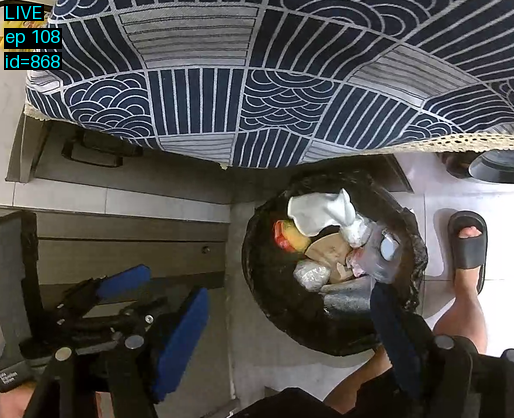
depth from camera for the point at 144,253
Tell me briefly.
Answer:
I'd say 83.1 cm.
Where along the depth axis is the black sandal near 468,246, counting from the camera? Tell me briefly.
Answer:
About 57.3 cm.
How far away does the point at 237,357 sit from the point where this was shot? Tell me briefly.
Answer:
I'd estimate 108.8 cm.
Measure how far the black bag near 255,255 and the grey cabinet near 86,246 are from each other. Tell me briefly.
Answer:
Best guess: 57.3 cm.
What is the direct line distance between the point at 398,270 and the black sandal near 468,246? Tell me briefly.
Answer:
About 47.3 cm apart.
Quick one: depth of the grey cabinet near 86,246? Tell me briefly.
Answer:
Around 66.7 cm.
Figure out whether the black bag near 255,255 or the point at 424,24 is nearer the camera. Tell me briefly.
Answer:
the point at 424,24
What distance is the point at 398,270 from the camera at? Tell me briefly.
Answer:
Close to 32.1 cm.
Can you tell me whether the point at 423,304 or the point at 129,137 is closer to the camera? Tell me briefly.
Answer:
I'd say the point at 129,137.
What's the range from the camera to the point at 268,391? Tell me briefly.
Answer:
It's 98.3 cm away.
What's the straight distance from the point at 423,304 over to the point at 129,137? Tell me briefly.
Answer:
Roughly 84.3 cm.
